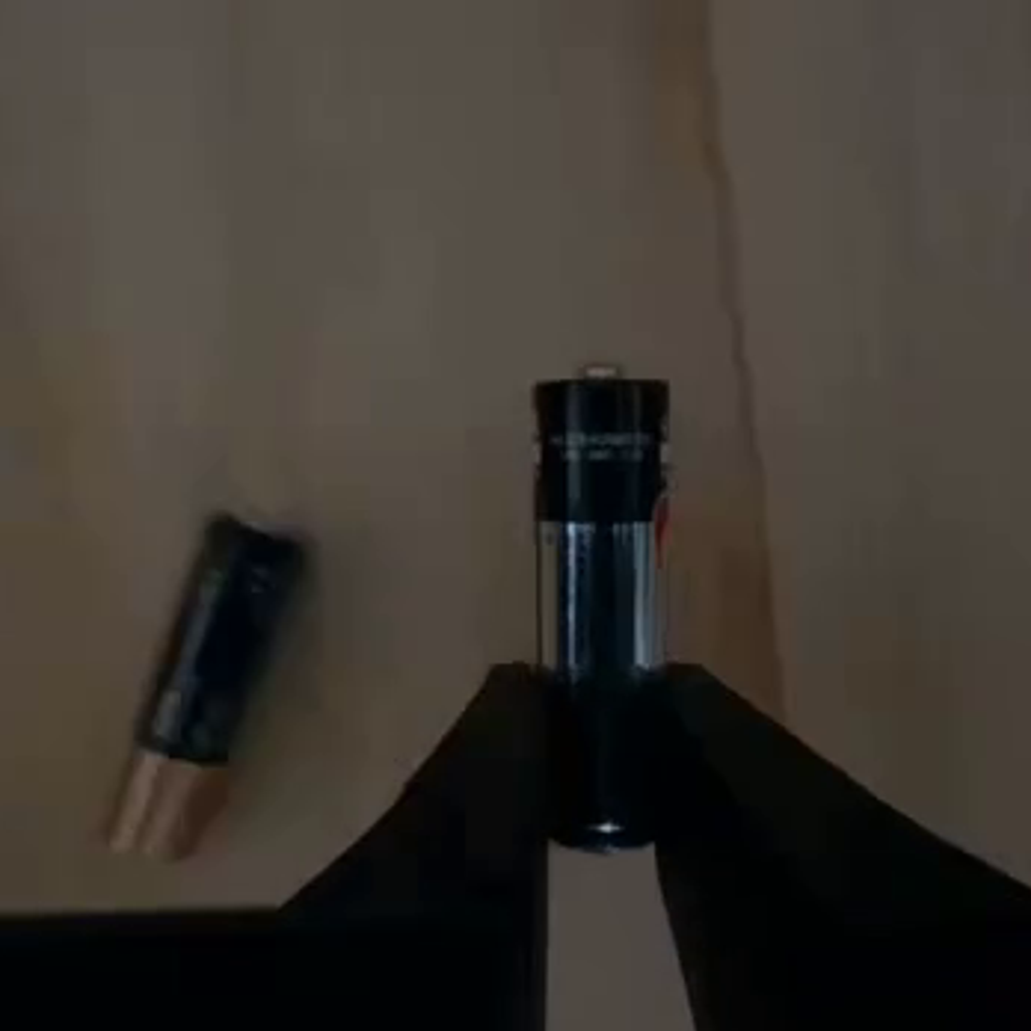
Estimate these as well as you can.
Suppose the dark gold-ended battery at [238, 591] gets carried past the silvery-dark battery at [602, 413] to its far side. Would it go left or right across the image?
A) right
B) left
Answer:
A) right
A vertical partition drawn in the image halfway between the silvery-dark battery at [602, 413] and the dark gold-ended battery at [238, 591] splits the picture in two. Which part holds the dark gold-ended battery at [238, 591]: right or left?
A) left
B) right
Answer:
A) left
